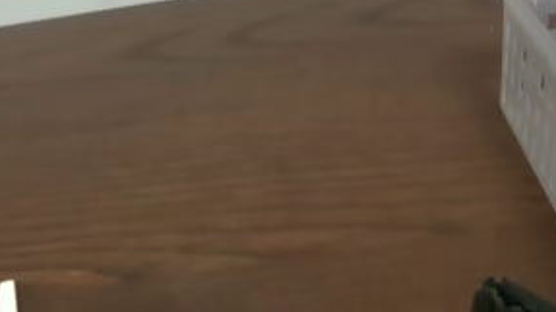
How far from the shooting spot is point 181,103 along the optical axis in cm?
45.3

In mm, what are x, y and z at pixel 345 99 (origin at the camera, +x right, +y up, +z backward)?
(44, 39, -444)

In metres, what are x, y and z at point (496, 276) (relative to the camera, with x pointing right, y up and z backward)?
(0.099, -0.055, -0.321)

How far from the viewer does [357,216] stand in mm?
356

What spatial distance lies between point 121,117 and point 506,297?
38.1 cm

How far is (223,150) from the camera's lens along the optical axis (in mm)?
407

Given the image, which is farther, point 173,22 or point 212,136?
point 173,22

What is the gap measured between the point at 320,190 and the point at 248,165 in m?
0.05

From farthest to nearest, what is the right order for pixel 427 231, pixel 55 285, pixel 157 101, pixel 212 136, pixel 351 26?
pixel 351 26
pixel 157 101
pixel 212 136
pixel 427 231
pixel 55 285

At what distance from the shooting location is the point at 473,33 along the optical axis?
1.661ft

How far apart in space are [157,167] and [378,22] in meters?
0.24

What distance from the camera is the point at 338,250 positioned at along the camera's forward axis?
0.34 metres

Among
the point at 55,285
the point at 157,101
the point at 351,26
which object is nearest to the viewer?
the point at 55,285

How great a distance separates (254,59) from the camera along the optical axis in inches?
19.50

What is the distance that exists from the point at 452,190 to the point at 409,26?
7.75 inches

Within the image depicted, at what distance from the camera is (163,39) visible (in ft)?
1.75

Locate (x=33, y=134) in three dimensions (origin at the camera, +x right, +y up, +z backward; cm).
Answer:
(-17.5, 1.4, -43.2)

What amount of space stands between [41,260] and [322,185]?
164mm

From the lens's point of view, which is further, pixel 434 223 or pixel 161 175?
pixel 161 175

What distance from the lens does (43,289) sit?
12.61 inches

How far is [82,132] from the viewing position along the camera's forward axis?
0.43 meters

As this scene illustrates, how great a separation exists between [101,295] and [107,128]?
0.15m

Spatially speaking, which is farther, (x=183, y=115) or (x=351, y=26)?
(x=351, y=26)
